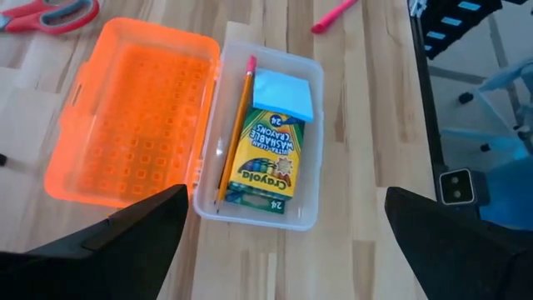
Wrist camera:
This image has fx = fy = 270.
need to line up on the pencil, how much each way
Correction is 32 millimetres to the left and 46 millimetres up.
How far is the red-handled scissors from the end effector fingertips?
Distance is 397 millimetres.
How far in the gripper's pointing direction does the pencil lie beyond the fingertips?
Roughly 282 millimetres ahead of the tips.
